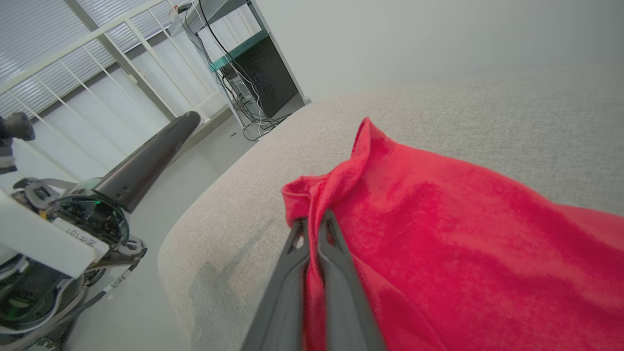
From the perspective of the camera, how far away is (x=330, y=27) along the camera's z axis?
0.744 metres

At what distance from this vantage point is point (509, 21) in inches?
18.22

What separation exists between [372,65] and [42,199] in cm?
80.4

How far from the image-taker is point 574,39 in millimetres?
413

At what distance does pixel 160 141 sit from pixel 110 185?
42 mm

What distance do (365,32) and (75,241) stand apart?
0.792m

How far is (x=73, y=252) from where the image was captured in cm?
12.3

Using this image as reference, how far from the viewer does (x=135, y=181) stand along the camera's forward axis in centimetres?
14.7

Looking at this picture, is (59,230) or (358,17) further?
(358,17)

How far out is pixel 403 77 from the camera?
700 mm

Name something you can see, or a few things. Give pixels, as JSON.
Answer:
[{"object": "shelf", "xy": [258, 64]}, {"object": "railing", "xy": [97, 64]}]

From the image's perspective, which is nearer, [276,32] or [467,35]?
[467,35]

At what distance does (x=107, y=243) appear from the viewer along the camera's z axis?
140 mm

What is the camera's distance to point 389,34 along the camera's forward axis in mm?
643

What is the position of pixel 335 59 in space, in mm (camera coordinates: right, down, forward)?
(80, -453, 817)

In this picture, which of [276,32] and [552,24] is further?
[276,32]

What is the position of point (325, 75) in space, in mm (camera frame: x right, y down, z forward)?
(53, -436, 895)

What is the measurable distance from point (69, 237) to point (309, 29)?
0.891 m
